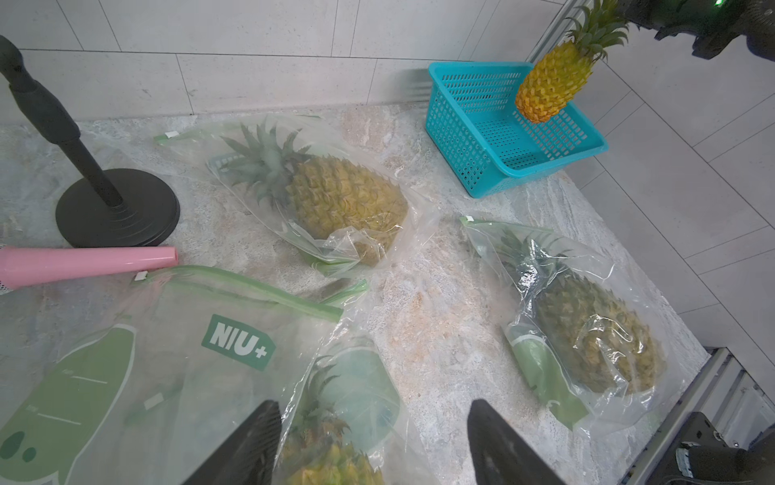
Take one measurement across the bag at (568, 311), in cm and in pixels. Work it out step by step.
Real span ~ 17.4 cm
Edges: (507, 338), (632, 284)
Span in the image = sqrt((632 - 507)**2 + (338 - 284)**2) = 136 px
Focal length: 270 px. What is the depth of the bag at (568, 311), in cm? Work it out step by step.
Depth = focal length * real span / span in the image = 270 * 17.4 / 136 = 34.5 cm
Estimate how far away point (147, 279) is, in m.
0.28
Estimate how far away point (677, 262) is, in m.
0.57
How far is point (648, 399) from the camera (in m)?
0.30
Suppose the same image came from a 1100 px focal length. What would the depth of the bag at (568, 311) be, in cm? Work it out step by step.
Depth = focal length * real span / span in the image = 1100 * 17.4 / 136 = 140.7 cm
